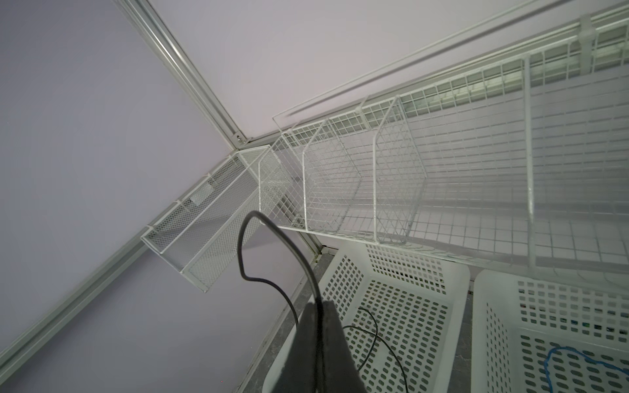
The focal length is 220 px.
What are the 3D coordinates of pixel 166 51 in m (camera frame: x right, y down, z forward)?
(-0.316, -0.268, 0.457)

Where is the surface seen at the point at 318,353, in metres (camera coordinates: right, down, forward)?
(0.000, 0.048, 0.068)

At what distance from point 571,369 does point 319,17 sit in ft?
1.78

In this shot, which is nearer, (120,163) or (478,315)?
(478,315)

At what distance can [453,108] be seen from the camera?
255 mm

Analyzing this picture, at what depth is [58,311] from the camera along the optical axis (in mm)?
347

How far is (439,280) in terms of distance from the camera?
420mm

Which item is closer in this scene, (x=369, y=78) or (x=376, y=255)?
(x=369, y=78)

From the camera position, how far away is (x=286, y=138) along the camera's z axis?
414mm

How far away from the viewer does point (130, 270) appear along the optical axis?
1.392 ft

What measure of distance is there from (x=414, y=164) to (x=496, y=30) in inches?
6.88

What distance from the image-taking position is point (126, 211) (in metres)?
0.42

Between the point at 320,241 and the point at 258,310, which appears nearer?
the point at 258,310

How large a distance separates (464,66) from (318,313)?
25.2 cm

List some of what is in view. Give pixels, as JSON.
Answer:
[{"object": "black cable", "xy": [239, 245]}]

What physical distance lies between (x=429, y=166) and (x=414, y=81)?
0.423ft

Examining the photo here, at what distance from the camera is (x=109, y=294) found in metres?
0.40

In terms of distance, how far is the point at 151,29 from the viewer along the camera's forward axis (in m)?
0.44
